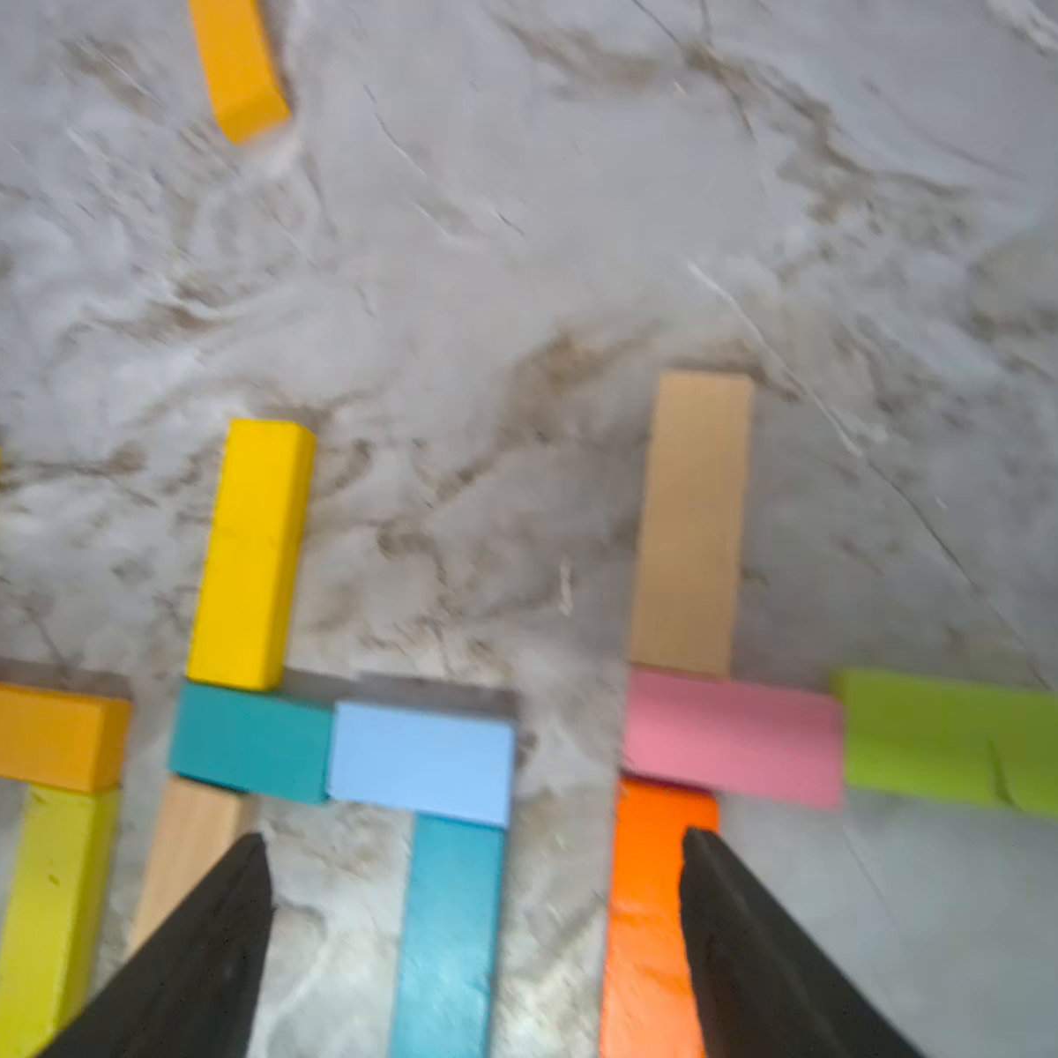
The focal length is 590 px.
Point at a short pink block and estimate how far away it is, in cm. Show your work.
Position in the image: (751, 740)
Opposite edges: (626, 723), (843, 754)
Size in the image = sqrt((843 - 626)**2 + (754 - 723)**2) = 219 px
True size ~ 6.0 cm
Distance = focal length * true size / size in the image = 590 * 6.0 / 219 = 16.2 cm
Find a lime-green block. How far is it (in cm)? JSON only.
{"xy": [998, 747], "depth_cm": 16.1}
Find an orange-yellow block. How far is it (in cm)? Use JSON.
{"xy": [34, 736], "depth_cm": 21.9}
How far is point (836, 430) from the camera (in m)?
0.196
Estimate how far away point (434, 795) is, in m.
0.187
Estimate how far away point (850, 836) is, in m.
0.177
